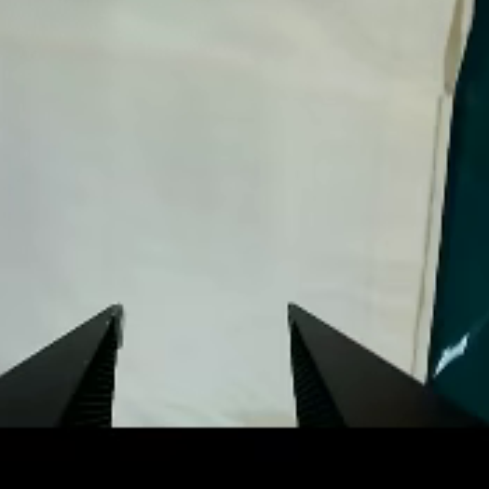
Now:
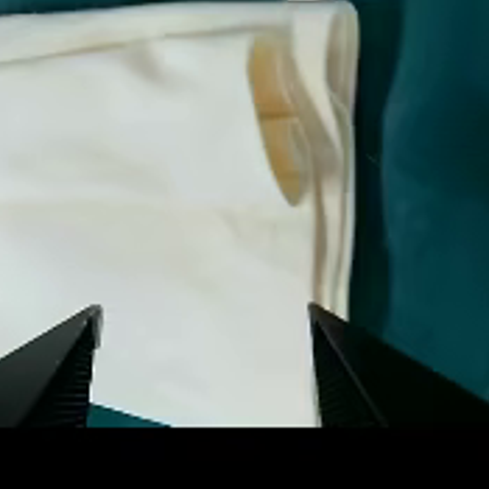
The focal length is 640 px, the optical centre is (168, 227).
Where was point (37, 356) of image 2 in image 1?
on the gripper
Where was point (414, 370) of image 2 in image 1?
on the gripper
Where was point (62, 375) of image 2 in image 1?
on the gripper
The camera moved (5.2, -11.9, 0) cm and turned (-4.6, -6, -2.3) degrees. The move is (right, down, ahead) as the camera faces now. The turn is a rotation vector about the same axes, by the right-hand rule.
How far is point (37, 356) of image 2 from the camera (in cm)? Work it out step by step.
Match in image 1: it moves with the camera, so can't triangulate
Depth by eye ≈ 13.3 cm
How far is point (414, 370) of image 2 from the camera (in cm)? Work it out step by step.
Match in image 1: it moves with the camera, so can't triangulate
Depth by eye ≈ 12.3 cm
